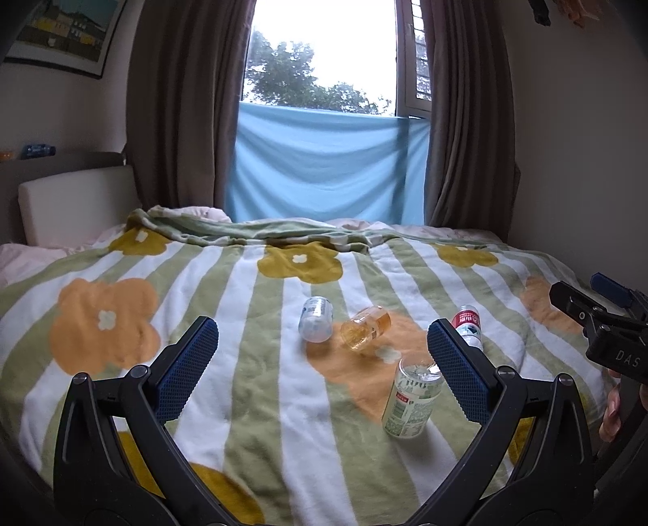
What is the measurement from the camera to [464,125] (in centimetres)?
102.5

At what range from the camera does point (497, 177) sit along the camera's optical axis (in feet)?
3.81

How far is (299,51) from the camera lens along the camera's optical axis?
1.04 meters

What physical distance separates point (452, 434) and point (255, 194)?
1.26 metres

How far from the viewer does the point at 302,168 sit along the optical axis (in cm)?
123.3

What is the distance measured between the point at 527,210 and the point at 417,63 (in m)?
1.06

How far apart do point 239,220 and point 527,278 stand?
1.31 m

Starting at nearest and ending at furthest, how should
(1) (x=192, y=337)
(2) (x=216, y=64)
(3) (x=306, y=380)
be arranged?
(1) (x=192, y=337) < (3) (x=306, y=380) < (2) (x=216, y=64)

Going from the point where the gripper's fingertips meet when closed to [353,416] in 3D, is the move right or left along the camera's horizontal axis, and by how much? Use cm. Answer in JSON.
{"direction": "right", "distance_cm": 4.1}

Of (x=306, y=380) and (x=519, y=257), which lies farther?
(x=519, y=257)

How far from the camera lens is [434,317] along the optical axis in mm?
504

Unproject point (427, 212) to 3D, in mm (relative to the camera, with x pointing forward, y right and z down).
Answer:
(1278, 574, -194)

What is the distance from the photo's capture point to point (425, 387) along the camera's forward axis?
0.717ft

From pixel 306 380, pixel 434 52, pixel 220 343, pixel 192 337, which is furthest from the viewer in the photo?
pixel 434 52

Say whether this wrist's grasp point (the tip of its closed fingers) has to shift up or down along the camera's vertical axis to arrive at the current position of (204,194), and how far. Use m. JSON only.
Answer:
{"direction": "up", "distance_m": 0.277}

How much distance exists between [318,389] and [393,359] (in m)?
0.15

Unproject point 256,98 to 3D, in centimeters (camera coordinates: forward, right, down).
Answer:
(111.5, -34.7, -78.5)

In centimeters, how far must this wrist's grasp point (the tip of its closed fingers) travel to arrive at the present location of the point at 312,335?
31.1

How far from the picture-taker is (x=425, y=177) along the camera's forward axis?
1.29m

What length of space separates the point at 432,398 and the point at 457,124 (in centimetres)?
126.4

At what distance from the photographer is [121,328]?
338mm

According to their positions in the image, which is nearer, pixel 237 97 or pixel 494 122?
pixel 237 97

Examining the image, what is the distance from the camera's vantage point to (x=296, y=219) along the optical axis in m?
1.00

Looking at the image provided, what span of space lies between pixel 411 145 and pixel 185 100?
3.874 feet

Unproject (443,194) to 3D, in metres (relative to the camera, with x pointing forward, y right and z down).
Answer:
(1.163, 0.621, -0.275)

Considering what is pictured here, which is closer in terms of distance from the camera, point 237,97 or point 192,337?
point 192,337

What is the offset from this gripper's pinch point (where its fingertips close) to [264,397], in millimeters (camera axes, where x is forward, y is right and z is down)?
(165, -81, 173)
